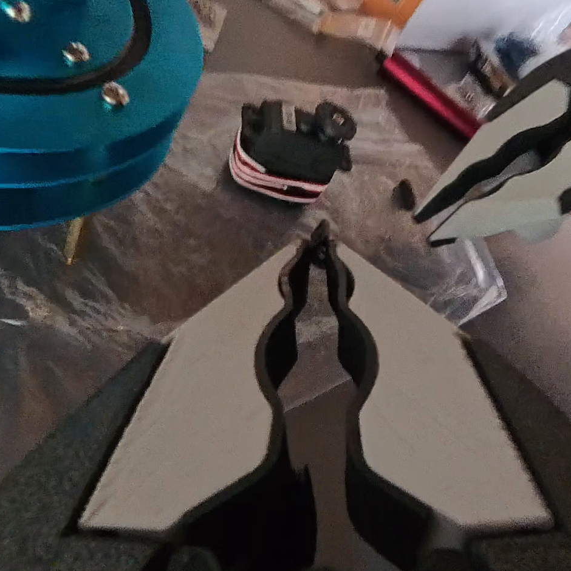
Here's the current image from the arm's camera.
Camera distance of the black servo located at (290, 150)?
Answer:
21.8 centimeters
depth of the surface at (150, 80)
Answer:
13.4 centimeters
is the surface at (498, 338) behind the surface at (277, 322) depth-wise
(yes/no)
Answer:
Yes
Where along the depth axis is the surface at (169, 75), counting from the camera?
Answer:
13.8 centimeters
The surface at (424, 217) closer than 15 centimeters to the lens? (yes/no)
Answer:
No
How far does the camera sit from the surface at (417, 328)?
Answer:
9.7 centimeters
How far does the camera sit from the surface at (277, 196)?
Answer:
23.6 centimeters
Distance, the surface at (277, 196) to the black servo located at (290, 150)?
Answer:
2.6 centimeters
